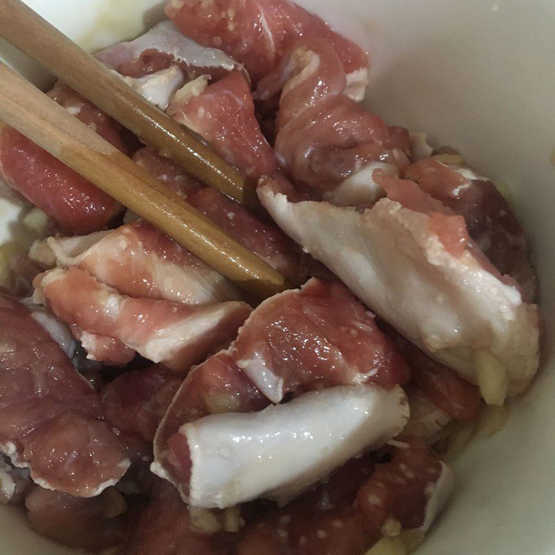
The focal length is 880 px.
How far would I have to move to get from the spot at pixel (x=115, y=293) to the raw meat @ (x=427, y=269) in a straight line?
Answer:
6.2 cm
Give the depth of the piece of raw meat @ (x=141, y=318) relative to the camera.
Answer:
17.3 cm
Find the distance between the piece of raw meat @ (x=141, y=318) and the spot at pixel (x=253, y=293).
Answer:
2.6 cm
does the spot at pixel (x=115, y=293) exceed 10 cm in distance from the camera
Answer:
Yes
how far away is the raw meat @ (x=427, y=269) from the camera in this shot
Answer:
15.9 cm
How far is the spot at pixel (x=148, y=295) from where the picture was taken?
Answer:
18.0 cm
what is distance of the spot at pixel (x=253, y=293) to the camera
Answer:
18.6 cm
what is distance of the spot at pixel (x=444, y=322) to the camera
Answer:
16.3 cm
